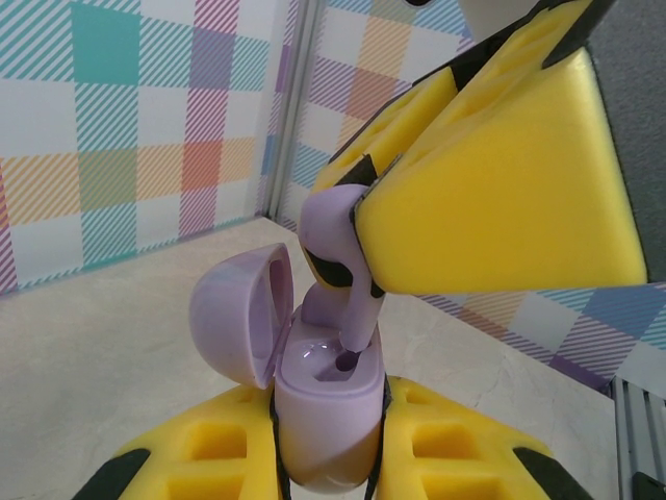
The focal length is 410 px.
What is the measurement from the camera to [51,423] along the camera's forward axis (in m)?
0.379

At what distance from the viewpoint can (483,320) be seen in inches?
30.25

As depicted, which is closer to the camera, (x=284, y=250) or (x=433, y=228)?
(x=433, y=228)

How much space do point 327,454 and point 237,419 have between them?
0.64 inches

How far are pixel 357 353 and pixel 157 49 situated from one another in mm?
628

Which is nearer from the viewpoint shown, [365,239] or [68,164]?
[365,239]

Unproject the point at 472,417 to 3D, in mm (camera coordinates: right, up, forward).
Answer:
(25, -28, 69)

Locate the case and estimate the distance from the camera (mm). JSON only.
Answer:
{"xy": [325, 418], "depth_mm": 67}

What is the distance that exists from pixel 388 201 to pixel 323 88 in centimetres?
82.6

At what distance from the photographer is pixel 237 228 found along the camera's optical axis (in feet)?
2.688

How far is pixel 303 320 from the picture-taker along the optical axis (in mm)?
90

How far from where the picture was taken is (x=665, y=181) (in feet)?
0.198

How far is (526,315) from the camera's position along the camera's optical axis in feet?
2.376

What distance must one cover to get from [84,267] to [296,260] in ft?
1.123

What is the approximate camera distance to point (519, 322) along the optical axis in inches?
28.86

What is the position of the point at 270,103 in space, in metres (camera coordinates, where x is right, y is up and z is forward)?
(-0.115, 0.296, 0.819)

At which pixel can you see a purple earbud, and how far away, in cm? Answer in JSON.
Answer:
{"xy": [336, 245], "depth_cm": 6.9}

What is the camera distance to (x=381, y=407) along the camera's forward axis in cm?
7.2

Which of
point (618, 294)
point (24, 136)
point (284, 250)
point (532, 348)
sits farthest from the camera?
point (532, 348)
